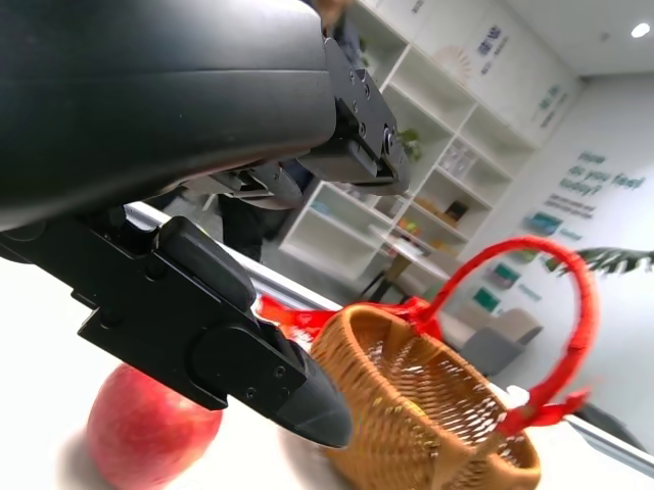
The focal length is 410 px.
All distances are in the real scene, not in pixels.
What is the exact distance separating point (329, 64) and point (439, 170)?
404.9cm

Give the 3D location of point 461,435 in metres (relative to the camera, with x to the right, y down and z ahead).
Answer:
(0.114, 0.169, 0.356)

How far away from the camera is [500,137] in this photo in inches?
156.66

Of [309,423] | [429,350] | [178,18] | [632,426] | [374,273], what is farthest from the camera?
[374,273]

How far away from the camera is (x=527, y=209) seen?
3.620 m

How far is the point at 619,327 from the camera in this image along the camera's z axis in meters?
2.529

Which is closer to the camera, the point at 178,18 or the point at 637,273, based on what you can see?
the point at 178,18

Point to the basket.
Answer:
[429, 409]

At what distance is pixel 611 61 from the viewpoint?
3.264 metres

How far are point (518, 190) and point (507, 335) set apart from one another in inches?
66.49

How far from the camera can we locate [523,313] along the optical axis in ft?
9.006

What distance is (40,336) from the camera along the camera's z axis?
25.7 centimetres

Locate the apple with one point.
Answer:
(154, 430)

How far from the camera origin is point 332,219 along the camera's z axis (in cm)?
391.6

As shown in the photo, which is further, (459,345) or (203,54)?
(459,345)

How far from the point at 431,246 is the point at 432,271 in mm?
1229

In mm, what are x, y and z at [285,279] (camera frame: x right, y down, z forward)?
(-67, 49, 584)

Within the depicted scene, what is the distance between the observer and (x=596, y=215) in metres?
3.007

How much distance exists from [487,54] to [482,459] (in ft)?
12.899
